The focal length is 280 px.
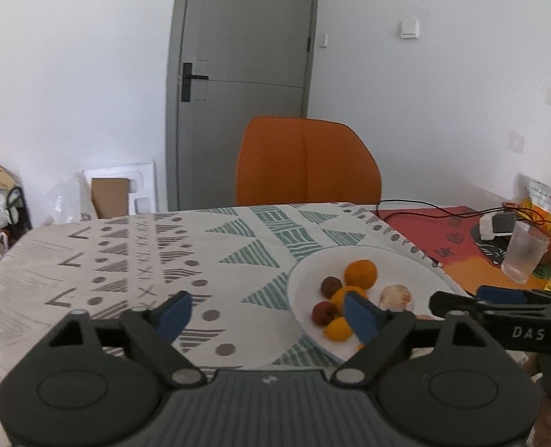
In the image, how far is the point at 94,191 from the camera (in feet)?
4.609

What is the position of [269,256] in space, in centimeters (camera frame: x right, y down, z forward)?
(-0.9, 4.6, 38.8)

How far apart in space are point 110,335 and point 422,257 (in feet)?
1.417

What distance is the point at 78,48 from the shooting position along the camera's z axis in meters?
1.044

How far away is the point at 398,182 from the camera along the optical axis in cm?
111.0

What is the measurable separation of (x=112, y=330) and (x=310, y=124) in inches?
34.05

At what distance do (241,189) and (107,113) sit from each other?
1.200 meters

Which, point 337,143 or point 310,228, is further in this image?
point 337,143

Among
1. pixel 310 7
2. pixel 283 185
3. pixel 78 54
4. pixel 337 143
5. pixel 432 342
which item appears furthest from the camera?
pixel 310 7

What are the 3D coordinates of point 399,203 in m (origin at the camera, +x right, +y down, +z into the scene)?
(0.341, -0.055, 0.711)

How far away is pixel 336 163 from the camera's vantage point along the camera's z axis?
858 mm

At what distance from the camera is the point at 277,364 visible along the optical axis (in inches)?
9.00

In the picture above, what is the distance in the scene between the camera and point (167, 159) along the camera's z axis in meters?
1.550

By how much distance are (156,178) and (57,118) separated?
77.1cm

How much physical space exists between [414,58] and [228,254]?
107.9 centimetres

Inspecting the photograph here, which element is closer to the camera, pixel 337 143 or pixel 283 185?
pixel 283 185

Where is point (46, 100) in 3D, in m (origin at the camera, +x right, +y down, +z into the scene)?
(-1.330, -0.736, 1.093)

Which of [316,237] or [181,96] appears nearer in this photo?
[316,237]

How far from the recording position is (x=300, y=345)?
25.1 cm

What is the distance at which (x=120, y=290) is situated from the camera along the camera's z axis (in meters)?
0.282

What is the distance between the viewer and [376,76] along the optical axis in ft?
3.658

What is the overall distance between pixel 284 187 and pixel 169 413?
762 mm

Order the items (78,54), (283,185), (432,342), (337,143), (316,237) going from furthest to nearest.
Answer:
(78,54) > (337,143) > (283,185) > (316,237) > (432,342)
